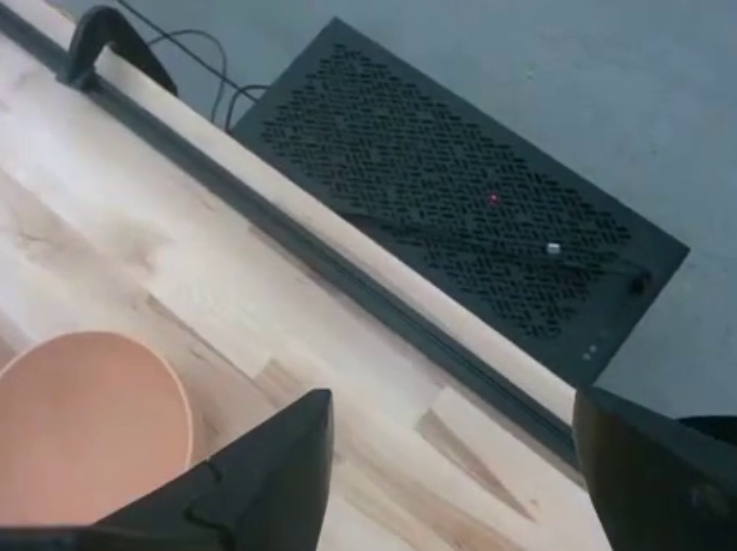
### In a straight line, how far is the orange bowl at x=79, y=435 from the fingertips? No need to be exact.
Approximately 41 cm.

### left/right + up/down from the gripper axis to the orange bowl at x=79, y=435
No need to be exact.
26 cm left / 18 cm down.

